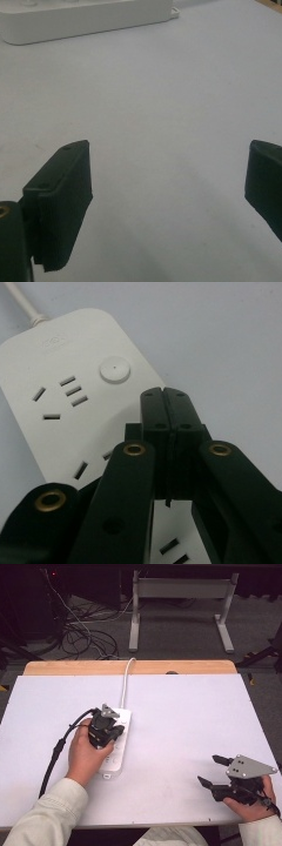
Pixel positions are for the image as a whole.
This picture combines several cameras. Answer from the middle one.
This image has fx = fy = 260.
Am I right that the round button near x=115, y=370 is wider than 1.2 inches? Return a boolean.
false
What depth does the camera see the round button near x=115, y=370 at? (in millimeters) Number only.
121
